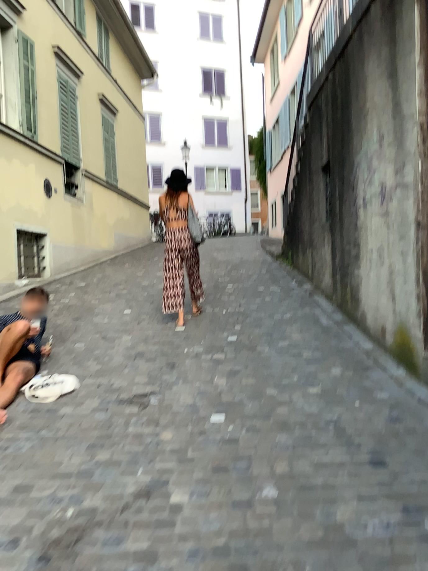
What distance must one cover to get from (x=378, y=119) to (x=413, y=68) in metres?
0.82

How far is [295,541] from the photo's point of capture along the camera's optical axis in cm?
197

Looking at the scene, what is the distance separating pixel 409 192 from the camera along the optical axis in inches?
140

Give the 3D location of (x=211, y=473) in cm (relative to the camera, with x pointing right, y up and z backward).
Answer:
(-1, -93, -246)

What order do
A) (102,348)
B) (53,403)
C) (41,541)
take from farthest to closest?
(102,348)
(53,403)
(41,541)

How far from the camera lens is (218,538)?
6.55ft

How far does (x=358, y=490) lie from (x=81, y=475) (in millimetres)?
1327

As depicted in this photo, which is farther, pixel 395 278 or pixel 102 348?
pixel 102 348

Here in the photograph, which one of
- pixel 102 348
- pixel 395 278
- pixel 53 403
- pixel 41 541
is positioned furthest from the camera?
pixel 102 348

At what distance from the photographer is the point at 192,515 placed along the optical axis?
2137 mm

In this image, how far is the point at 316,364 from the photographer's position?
4097mm

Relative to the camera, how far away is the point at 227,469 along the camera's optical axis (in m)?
2.51

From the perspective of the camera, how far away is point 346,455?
105 inches

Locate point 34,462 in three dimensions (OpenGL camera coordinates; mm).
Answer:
(-926, -911, -2570)

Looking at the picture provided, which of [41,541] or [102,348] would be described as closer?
[41,541]

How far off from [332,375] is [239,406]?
0.92 m

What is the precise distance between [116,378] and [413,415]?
2095mm

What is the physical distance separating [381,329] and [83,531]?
9.53 feet

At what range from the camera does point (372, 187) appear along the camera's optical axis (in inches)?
169

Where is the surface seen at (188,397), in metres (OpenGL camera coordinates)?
(-0.18, -0.77, -3.43)

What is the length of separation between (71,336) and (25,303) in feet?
2.47

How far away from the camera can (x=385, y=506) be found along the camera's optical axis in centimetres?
221

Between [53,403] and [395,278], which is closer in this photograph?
[53,403]
